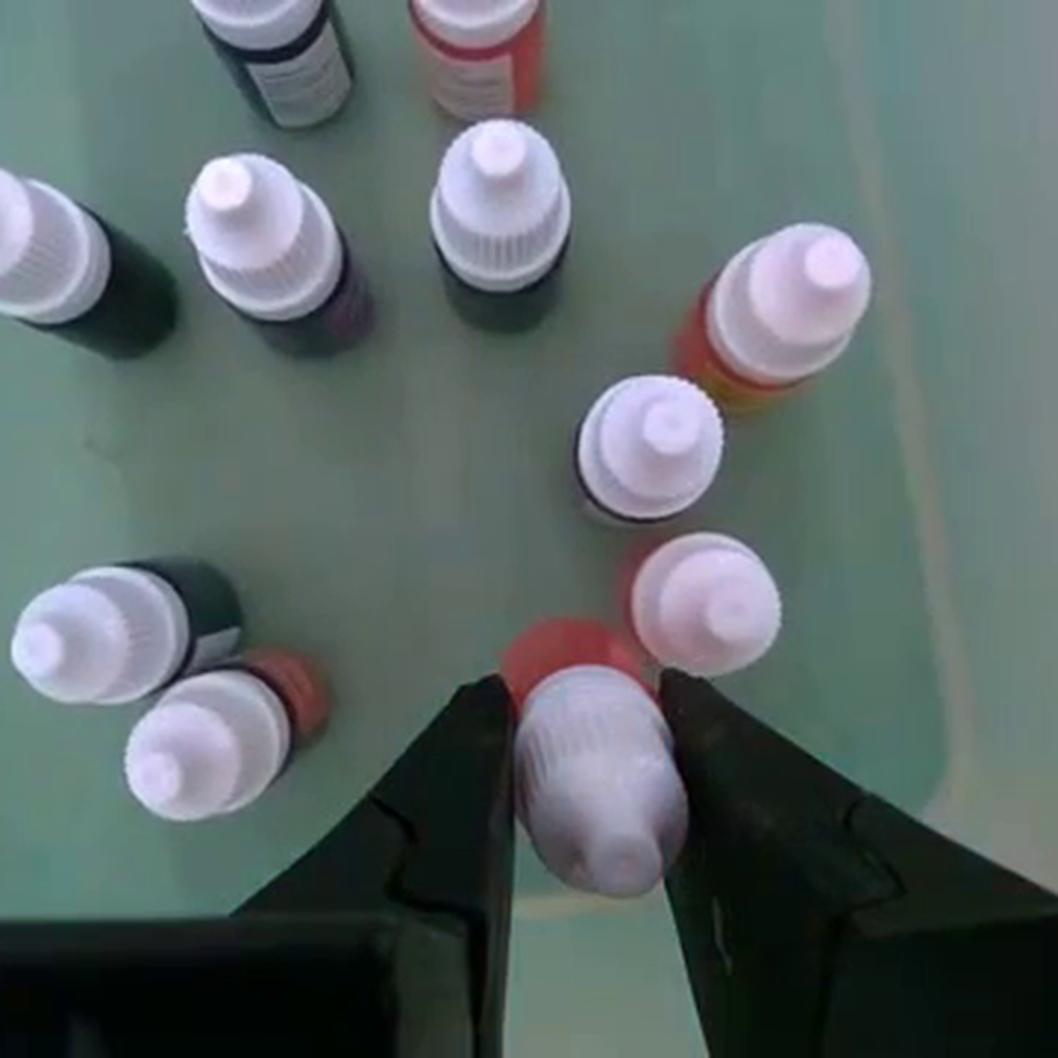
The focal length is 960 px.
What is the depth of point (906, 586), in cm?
15.1
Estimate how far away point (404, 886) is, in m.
0.061
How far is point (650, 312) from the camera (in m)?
0.153
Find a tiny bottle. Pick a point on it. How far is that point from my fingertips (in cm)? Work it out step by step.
Where the fingertips would meet: at (572, 705), depth ≈ 11.0 cm
Tiny bottle: at (54, 268), depth ≈ 11.8 cm
Forward = object depth − fingertip depth = 11.8 − 11.0 = 0.8 cm
Right of the fingertips ≈ -6.4 cm
Down from the fingertips ≈ -5.3 cm
Distance = √(forward² + right² + down²) = √(0.8² + (-6.4)² + (-5.3)²) = 8.3 cm
